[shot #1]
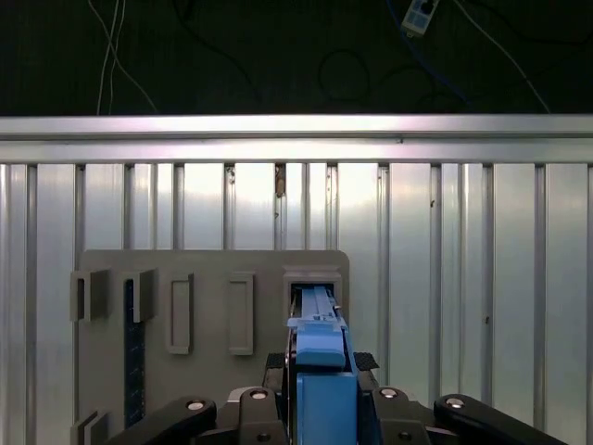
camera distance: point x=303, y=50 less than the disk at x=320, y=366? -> no
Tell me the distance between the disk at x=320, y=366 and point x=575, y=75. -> 137.0 cm
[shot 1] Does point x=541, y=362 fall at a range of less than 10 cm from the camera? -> no
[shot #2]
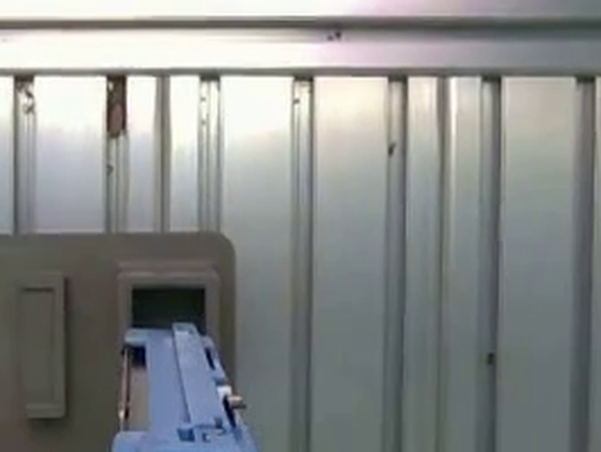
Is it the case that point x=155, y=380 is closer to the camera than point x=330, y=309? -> yes
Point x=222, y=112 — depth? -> 38.6 cm
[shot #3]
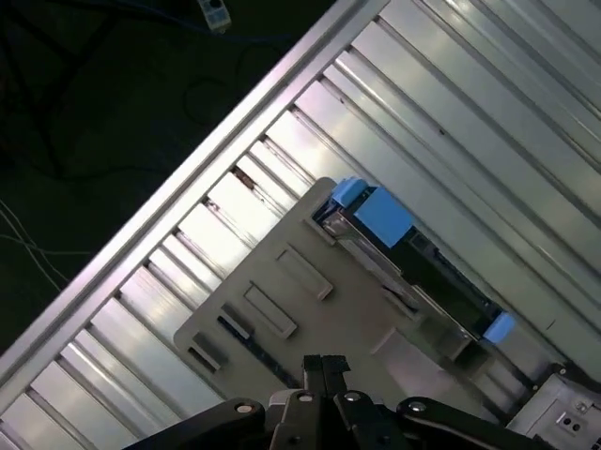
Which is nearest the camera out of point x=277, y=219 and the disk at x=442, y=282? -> the disk at x=442, y=282
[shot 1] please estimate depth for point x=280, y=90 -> 110.9 cm
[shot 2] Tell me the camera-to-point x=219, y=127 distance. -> 38.7 cm
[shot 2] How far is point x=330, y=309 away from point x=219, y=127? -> 9.1 cm
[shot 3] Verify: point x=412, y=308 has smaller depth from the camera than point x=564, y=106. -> yes
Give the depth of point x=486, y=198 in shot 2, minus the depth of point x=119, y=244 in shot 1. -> 11.8 cm
